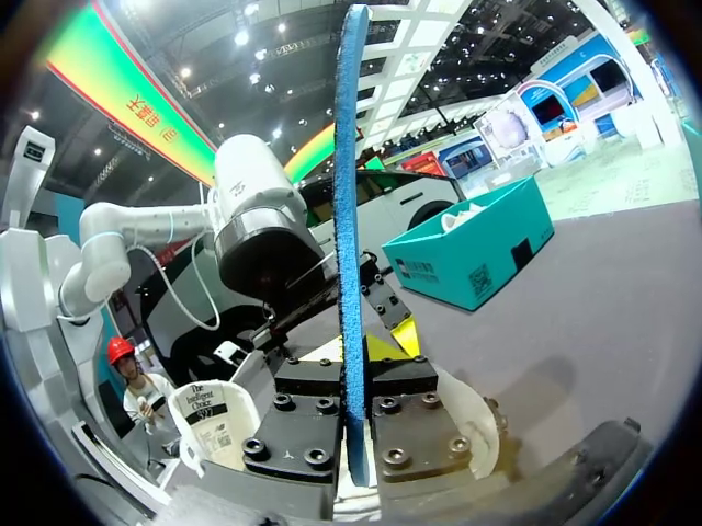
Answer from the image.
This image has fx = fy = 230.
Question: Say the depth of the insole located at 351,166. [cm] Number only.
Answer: 7

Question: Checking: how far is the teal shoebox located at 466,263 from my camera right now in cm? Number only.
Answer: 34

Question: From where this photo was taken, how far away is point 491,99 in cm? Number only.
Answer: 586

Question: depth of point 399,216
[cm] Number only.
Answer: 267

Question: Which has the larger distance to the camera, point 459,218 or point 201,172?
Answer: point 201,172

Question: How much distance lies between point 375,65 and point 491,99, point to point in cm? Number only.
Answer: 439

